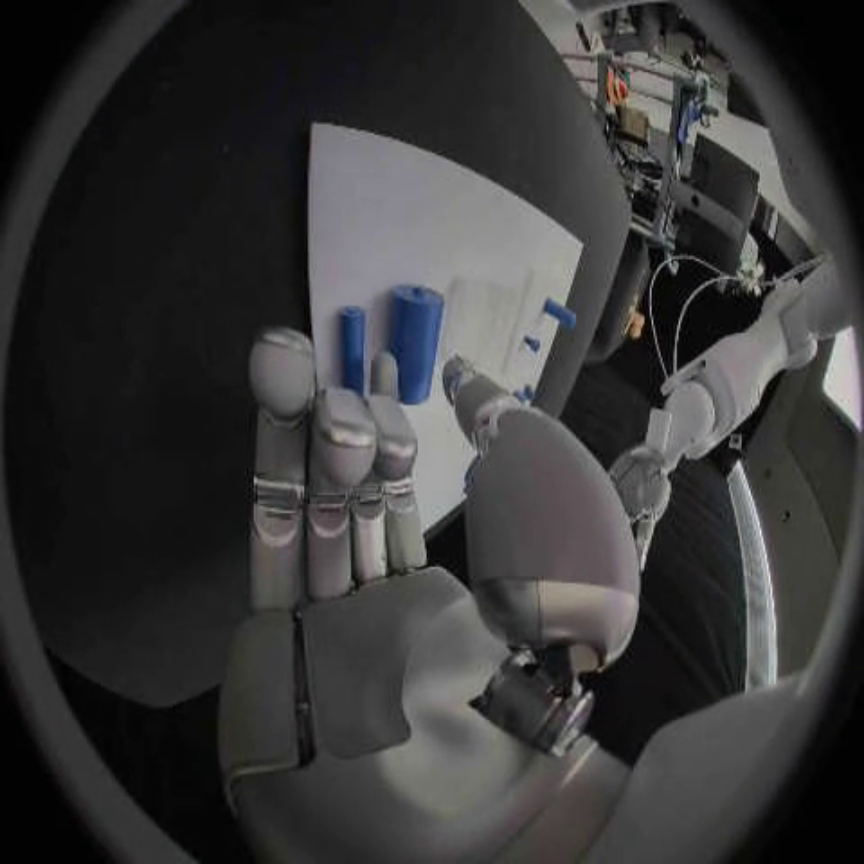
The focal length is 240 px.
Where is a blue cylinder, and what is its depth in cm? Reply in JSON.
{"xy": [414, 310], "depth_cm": 12.9}
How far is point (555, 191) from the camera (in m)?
0.191
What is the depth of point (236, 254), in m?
0.080
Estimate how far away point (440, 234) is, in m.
0.144
